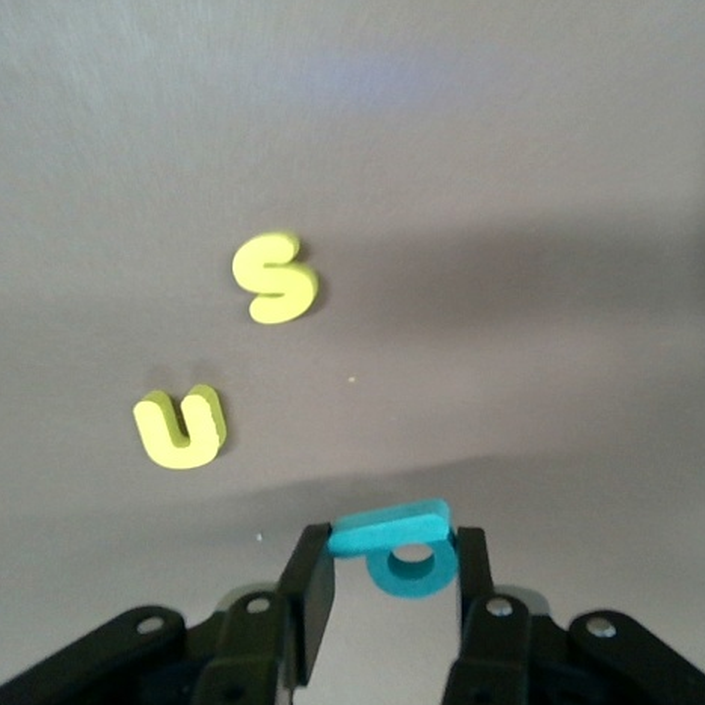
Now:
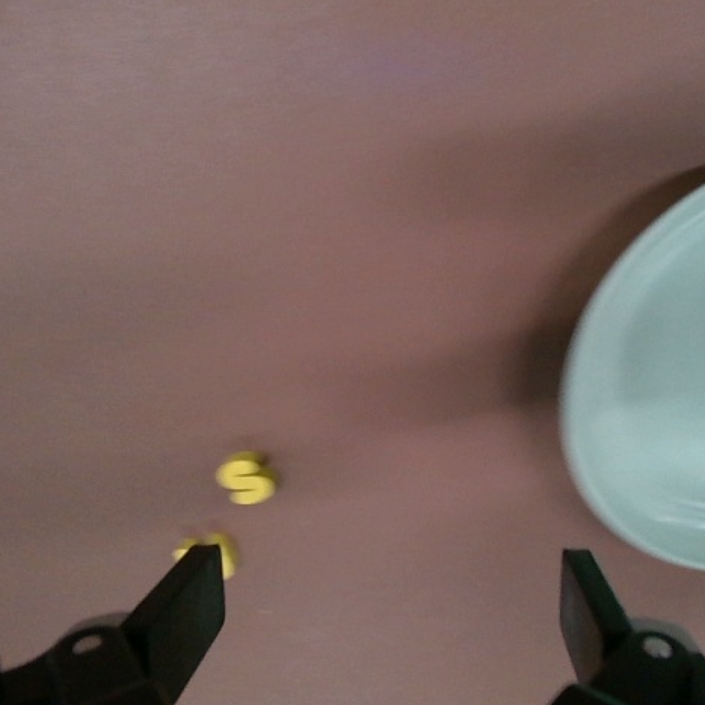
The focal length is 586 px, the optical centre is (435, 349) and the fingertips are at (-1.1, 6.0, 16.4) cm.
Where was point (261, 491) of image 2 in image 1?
[293, 299]
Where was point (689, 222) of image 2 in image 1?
out of view
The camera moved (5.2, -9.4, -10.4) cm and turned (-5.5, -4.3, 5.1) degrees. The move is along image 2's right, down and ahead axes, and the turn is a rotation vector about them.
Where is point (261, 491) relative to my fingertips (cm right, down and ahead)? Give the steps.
Same point in image 1: (293, 299)
Lens distortion: small
Corrected for the turn = (293, 299) rotated by (5.5, 4.3, -5.1) degrees = (331, 254)
Shift in y = 254 - 491 = -237 px
Pixels from centre = 254 - 349 = -95 px
Depth = (focal length * move down - pixels from centre * move ahead) / shift = (586 * (-9.4) - (-95) * (-10.4)) / (-237) = (-5508.4 - 988) / (-237) = -6496.4 / (-237) = 27.4 cm
Right of the camera = (x - centre x) * depth / focal length = (261 - 435) * 27.4 / 586 = -8.1 cm
Down from the camera = (y - centre y) * depth / focal length = (491 - 349) * 27.4 / 586 = 6.6 cm
From the fingertips = (right, down, depth) - fingertips = (-8.1, 6.6, 27.4) - (-1.1, 6.0, 16.4) = (-7.0, 0.6, 11.0) cm
Is that point where the fingertips would close? no
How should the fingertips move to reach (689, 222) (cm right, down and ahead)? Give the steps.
Same point in image 1: out of view, so can't triangulate
Depth: about 22.6 cm
Right of the camera = (x - centre x) * depth / focal length = (689 - 435) * 22.6 / 586 = 9.8 cm
Down from the camera = (y - centre y) * depth / focal length = (222 - 349) * 22.6 / 586 = -4.9 cm
From the fingertips = (right, down, depth) - fingertips = (9.8, -4.9, 22.6) - (-1.1, 6.0, 16.4) = (10.9, -10.9, 6.2) cm
Is that point where the fingertips would close? no
